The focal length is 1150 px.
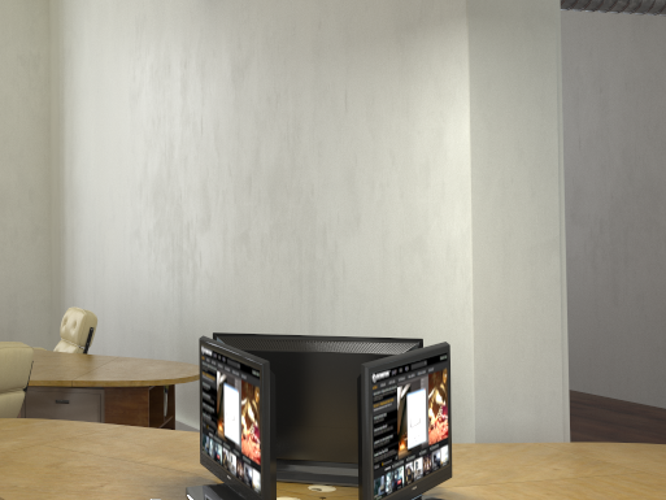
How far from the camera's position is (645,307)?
11.7 meters

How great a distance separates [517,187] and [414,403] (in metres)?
2.34

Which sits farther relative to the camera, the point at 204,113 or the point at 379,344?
the point at 204,113

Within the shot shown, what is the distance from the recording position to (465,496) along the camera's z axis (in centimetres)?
453

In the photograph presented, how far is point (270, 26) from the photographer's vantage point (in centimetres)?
787

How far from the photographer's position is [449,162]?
631cm

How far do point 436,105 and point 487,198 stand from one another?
56 centimetres

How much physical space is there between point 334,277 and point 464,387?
1301mm

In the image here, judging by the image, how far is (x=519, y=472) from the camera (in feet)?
16.4

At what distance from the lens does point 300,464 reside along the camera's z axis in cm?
468

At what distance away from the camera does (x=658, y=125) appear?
37.8ft

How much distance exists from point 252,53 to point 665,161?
4854 millimetres

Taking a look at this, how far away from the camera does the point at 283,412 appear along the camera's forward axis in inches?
184

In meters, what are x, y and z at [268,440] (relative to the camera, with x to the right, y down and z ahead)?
(-0.21, 0.62, 3.87)

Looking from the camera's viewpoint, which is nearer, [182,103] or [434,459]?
[434,459]

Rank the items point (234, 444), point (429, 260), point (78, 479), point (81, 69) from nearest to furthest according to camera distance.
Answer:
point (234, 444)
point (78, 479)
point (429, 260)
point (81, 69)

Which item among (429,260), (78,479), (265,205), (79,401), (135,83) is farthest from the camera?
(135,83)

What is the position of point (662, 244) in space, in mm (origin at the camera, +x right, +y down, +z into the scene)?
(2860, -73, 11557)

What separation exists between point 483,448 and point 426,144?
1757 mm

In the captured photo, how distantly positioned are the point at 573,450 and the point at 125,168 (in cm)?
566

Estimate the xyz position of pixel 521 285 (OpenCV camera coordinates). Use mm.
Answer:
(917, 170, 6350)

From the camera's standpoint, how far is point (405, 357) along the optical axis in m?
4.16

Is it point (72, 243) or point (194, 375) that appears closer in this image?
point (194, 375)
